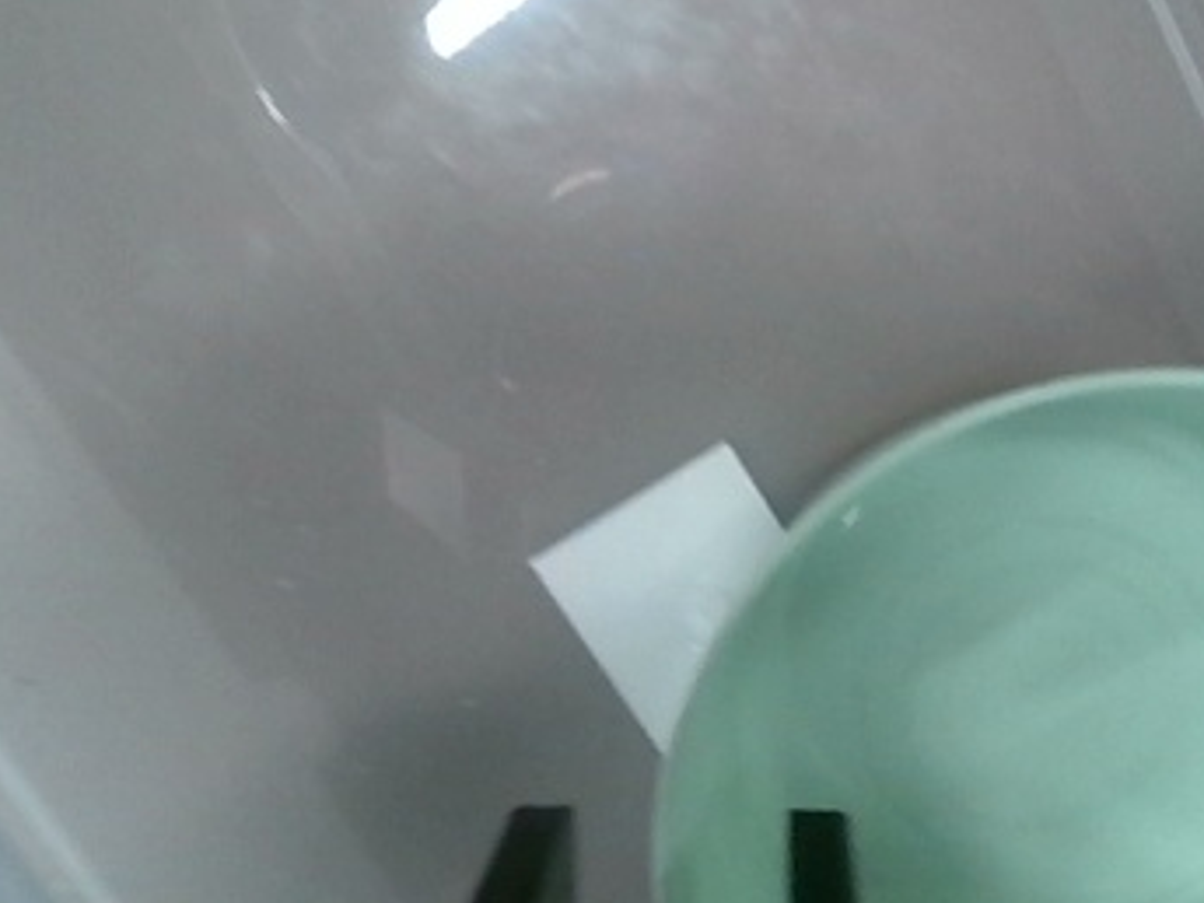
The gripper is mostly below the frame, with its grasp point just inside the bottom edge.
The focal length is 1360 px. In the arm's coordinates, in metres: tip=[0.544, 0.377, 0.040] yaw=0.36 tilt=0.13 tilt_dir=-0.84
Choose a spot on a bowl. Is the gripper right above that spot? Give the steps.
Bowl: at (1184, 701)
Spot straight below the gripper: (678, 888)
Gap right in the picture: about 0.077 m
Gap up in the picture: about 0.001 m
Picture right, in the arm's axes = (cos(yaw), sin(yaw)) = (cos(0.36), sin(0.36)) = (0.936, 0.352)
Picture up, in the arm's axes = (-sin(yaw), cos(yaw)) = (-0.352, 0.936)
Move = gap right * picture right + gap up * picture up = 0.077 * (0.936, 0.352) + 0.001 * (-0.352, 0.936) = (0.072, 0.028) m
Goal = tip + move = (0.544, 0.377) + (0.072, 0.028) = (0.616, 0.405) m
Length of the move = sqrt(0.072^2 + 0.028^2) = 0.077 m
Lined up (within 0.02 m)? 0.077 >= 0.02, so no
